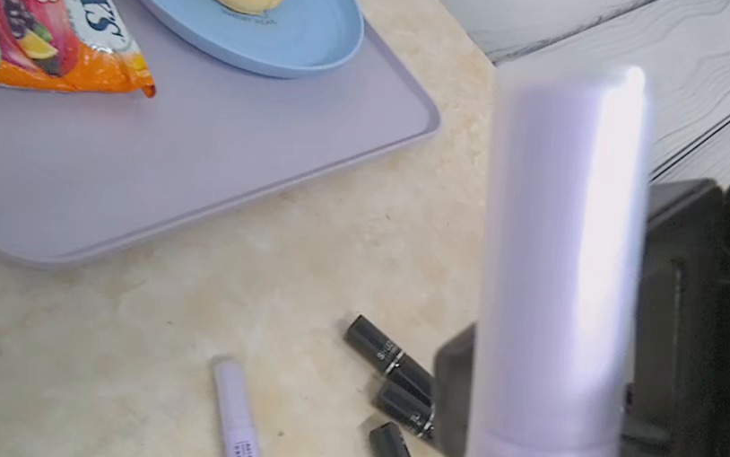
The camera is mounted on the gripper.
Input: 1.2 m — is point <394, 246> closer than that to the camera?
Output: yes
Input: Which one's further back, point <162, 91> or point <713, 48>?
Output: Point <713, 48>, it's more distant.
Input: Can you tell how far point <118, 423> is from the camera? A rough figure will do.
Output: Roughly 0.33 m.
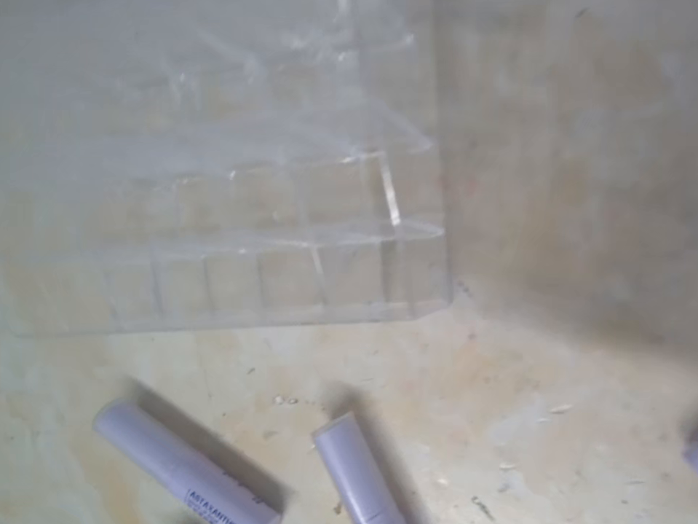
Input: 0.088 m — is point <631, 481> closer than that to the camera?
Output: no
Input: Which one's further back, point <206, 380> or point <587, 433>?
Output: Point <206, 380>, it's more distant.
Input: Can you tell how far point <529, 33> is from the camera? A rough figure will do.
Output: Roughly 0.15 m.
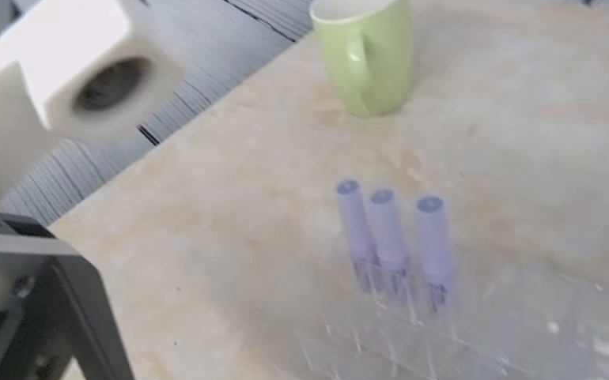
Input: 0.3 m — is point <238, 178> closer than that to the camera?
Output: no
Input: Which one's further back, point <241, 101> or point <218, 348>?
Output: Point <241, 101>, it's more distant.
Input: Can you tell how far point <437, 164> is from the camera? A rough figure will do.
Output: Roughly 0.46 m.
